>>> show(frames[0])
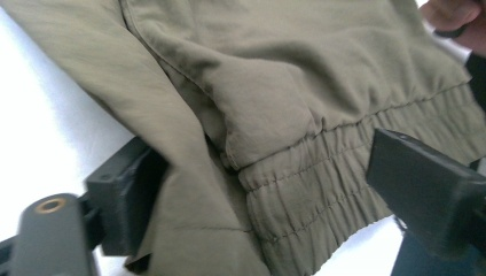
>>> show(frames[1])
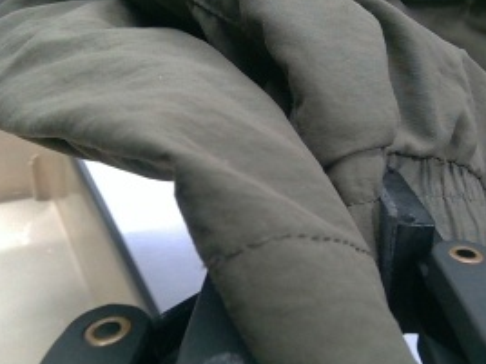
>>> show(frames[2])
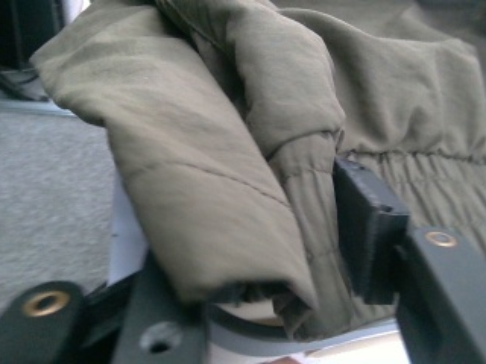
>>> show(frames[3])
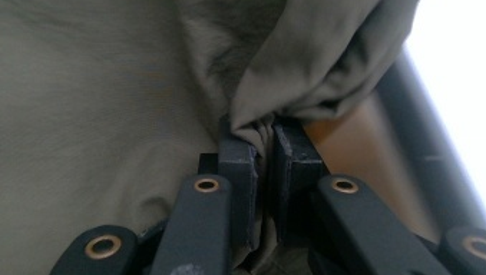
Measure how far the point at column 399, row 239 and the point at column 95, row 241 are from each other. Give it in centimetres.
5.7

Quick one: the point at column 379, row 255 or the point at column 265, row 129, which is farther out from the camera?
point at column 265, row 129

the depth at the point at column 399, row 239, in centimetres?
5.8

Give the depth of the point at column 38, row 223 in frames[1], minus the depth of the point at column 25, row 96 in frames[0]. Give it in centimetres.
19.1

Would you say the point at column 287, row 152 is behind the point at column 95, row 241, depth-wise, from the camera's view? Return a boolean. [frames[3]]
True

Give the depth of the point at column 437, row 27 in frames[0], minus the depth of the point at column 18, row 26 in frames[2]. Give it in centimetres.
-97.0

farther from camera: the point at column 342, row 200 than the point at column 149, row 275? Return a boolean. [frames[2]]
True

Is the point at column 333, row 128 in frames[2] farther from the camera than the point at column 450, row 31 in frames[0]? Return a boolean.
False

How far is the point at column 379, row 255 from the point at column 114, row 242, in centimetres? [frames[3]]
4.8

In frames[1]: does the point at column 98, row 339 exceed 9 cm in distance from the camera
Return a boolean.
False

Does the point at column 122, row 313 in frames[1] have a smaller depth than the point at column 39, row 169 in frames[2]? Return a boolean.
True

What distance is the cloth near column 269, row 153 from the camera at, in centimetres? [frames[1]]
7.6

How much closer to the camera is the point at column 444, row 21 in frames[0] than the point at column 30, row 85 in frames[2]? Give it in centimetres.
103.9

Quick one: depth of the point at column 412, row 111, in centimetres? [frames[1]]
12.7

